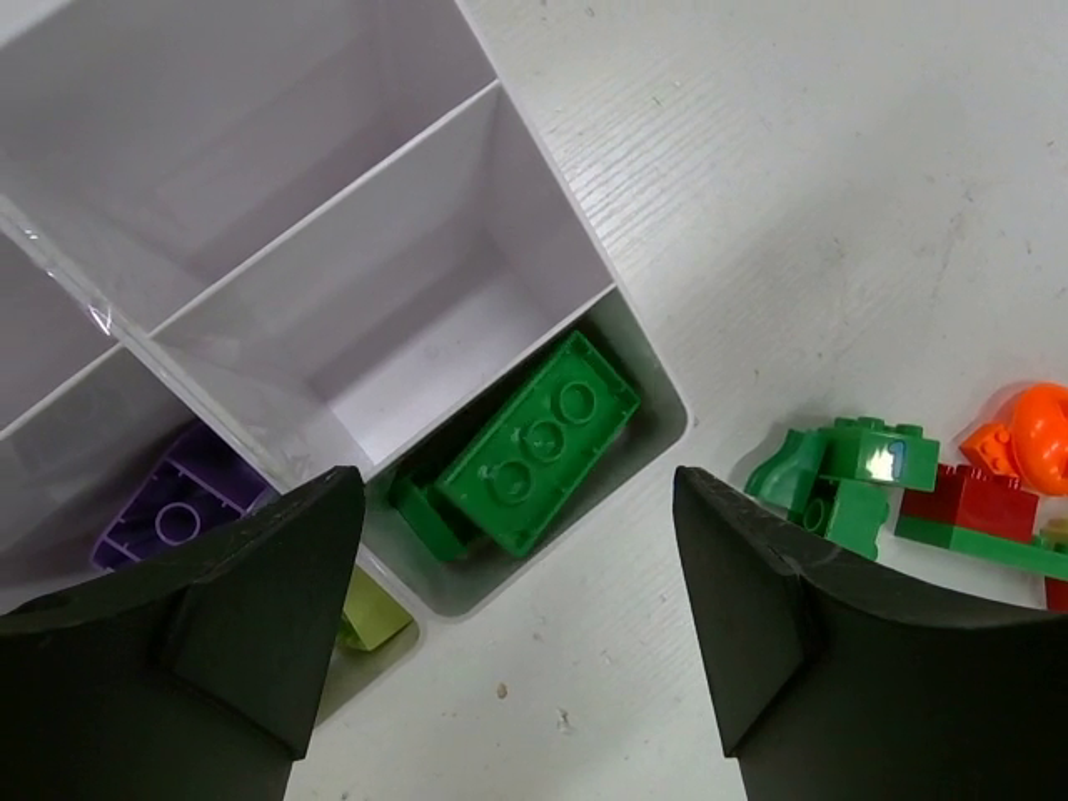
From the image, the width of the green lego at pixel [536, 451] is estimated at 31 mm.
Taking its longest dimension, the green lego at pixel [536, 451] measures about 58 mm.
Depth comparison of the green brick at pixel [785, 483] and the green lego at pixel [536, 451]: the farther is the green brick.
